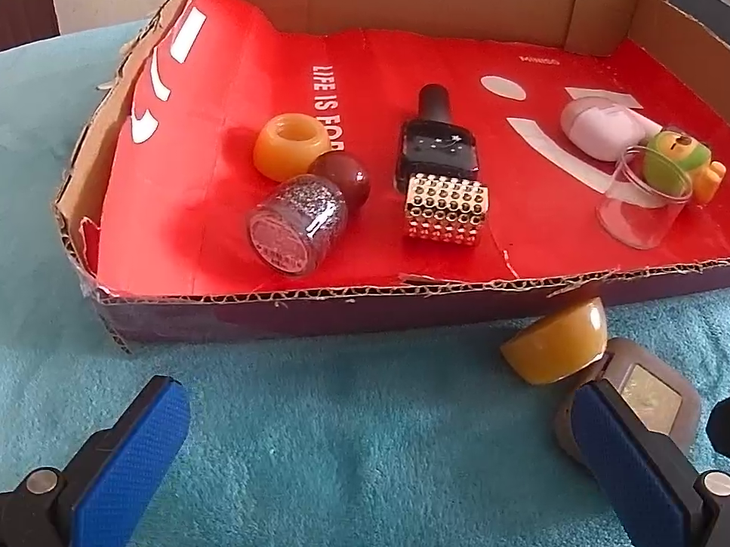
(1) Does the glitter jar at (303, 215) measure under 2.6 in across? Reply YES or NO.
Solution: YES
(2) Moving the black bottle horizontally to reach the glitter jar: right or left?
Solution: left
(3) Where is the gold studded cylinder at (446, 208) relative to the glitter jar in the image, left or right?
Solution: right
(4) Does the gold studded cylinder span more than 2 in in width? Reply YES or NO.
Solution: NO
